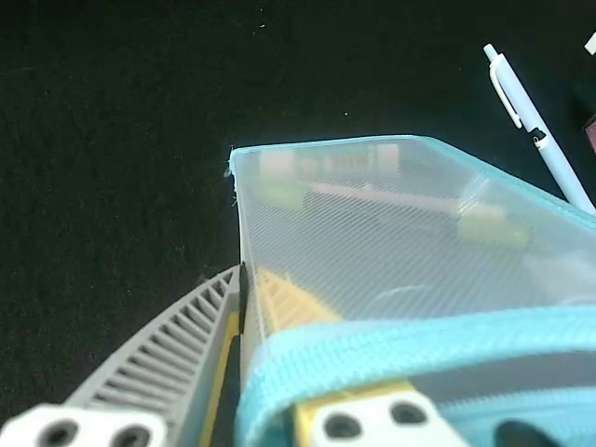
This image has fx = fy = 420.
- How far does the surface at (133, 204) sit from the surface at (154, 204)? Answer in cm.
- 1.9 centimetres
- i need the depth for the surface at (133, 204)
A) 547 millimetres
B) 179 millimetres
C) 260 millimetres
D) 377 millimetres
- D)
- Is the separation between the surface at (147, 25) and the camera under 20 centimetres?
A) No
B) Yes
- A)
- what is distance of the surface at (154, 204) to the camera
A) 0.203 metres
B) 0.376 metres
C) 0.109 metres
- B)
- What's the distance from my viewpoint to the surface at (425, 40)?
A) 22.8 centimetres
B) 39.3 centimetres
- B)
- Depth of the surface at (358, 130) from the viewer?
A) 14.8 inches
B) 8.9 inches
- A)
